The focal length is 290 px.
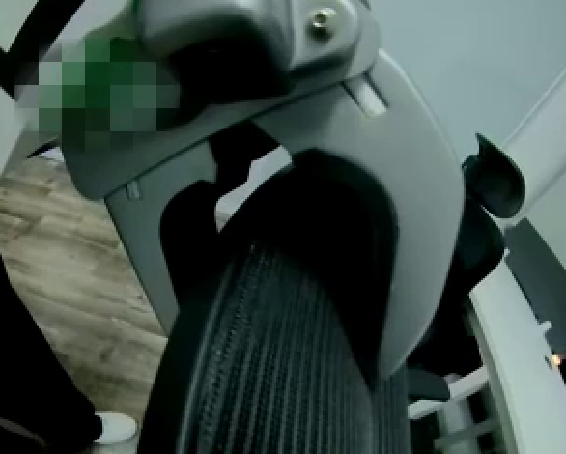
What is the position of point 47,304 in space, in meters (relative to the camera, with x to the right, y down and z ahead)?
(-1.043, 0.276, 1.035)

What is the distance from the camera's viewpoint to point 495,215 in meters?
0.852

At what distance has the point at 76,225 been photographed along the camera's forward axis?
1440mm

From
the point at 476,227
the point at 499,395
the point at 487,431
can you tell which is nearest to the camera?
the point at 499,395

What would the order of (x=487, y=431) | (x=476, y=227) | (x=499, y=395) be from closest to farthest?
1. (x=499, y=395)
2. (x=476, y=227)
3. (x=487, y=431)

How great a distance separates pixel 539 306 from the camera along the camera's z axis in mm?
1190

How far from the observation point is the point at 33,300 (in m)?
1.016

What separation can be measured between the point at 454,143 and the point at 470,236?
3.241 ft

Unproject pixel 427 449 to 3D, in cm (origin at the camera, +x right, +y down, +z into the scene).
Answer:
(87.3, 121.0, 124.6)

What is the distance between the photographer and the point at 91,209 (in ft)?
5.177

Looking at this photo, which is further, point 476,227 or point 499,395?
point 476,227

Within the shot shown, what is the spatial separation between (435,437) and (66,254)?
231.6 centimetres

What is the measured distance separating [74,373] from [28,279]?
0.548 m

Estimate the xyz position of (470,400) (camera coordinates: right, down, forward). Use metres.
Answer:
(1.182, 0.980, 1.390)

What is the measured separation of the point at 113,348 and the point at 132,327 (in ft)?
0.444

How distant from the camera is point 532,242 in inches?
55.30

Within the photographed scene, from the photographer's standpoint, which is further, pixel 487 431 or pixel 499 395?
pixel 487 431

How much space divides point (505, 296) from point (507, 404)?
2.196 feet

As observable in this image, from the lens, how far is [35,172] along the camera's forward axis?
1.617 meters

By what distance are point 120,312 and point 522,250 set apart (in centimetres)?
216.1

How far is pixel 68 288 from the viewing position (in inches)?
44.92

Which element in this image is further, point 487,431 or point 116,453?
point 487,431

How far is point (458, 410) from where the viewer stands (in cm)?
134.3
